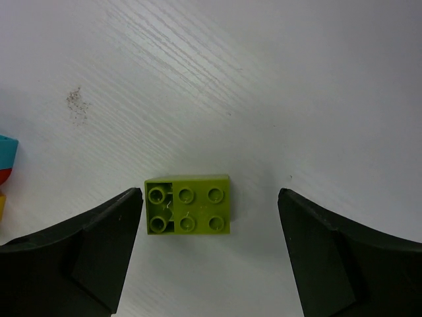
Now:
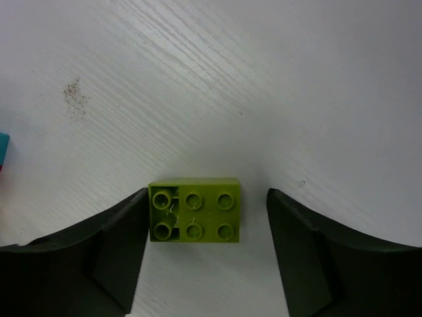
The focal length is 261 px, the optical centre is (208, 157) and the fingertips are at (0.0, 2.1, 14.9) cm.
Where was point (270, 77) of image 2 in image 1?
[255, 79]
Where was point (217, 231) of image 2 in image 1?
[209, 223]
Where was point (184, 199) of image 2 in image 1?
[177, 194]
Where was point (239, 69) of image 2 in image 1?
[226, 73]
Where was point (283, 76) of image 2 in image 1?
[267, 78]
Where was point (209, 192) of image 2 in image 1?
[200, 187]
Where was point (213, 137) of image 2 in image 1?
[205, 136]
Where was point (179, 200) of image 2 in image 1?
[173, 195]
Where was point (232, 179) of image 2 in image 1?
[223, 175]
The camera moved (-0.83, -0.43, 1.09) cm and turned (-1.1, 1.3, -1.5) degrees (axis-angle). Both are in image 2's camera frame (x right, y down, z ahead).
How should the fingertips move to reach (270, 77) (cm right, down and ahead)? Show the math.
In image 1: (255, 79)
Lens distortion: small
Corrected for the turn = (255, 79) rotated by (1.1, -1.3, 1.5) degrees = (251, 75)
Disparity in x = 251 - 270 = -19 px
Pixels from centre = 251 - 208 = 43 px
Depth = (focal length * move right - pixels from centre * move ahead) / disparity = (261 * (-0.83) - 43 * 1.09) / (-19) = (-216.63 - 46.87) / (-19) = -263.5 / (-19) = 13.9 cm
Right of the camera = (x - centre x) * depth / focal length = (270 - 208) * 13.9 / 261 = 3.3 cm
Down from the camera = (y - centre y) * depth / focal length = (77 - 157) * 13.9 / 261 = -4.3 cm
From the fingertips = (right, down, depth) - fingertips = (3.3, -4.3, 13.9) - (0.0, 2.1, 14.9) = (3.3, -6.4, -1.0) cm
If I closed now, would that point be between the fingertips? no
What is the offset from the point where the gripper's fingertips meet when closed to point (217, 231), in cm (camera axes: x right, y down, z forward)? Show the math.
In image 1: (209, 223)
Lens distortion: small
Corrected for the turn = (209, 223) rotated by (1.1, -1.3, 1.5) degrees = (201, 218)
Disparity in x = 201 - 217 = -16 px
Pixels from centre = 201 - 208 = -7 px
Depth = (focal length * move right - pixels from centre * move ahead) / disparity = (261 * (-0.83) - (-7) * 1.09) / (-16) = (-216.63 - (-7.63)) / (-16) = -209 / (-16) = 13.1 cm
Right of the camera = (x - centre x) * depth / focal length = (217 - 208) * 13.1 / 261 = 0.5 cm
Down from the camera = (y - centre y) * depth / focal length = (231 - 157) * 13.1 / 261 = 3.7 cm
From the fingertips = (right, down, depth) - fingertips = (0.5, 3.7, 13.1) - (0.0, 2.1, 14.9) = (0.5, 1.6, -1.8) cm
If I closed now, would that point be between the fingertips? yes
